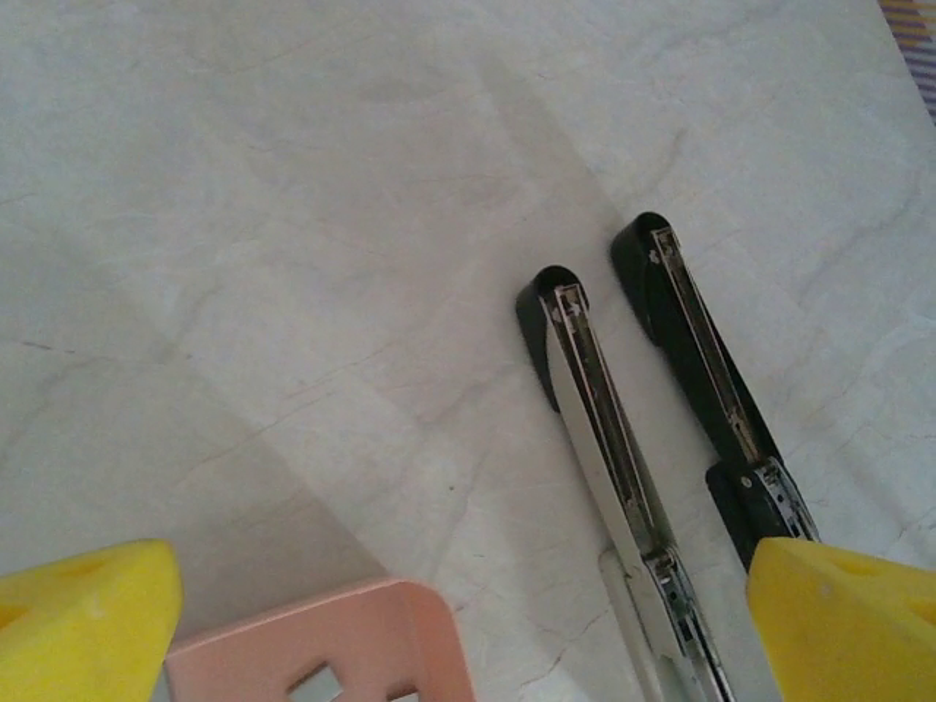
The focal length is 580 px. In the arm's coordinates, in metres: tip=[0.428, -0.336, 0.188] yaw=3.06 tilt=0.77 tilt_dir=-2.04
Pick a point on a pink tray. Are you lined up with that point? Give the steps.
Pink tray: pixel (385, 635)
Where the gripper would land if it went straight down: (329, 526)
Offset right in the picture ≈ 0.025 m
Offset up in the picture ≈ -0.044 m
Picture right, in the arm's axes = (cos(yaw), sin(yaw)) = (cos(3.06), sin(3.06)) = (-0.997, 0.082)
Picture up, in the arm's axes = (-sin(yaw), cos(yaw)) = (-0.082, -0.997)
Move = offset right · picture right + offset up · picture up = 0.025 · (-0.997, 0.082) + (-0.044) · (-0.082, -0.997) = (-0.021, 0.046) m
Target = tip + move = (0.428, -0.336) + (-0.021, 0.046) = (0.407, -0.290) m
Distance to move = √((-0.021)² + 0.046²) = 0.051 m
Lined up (within 0.02 m)? 0.051 ≥ 0.02, so no
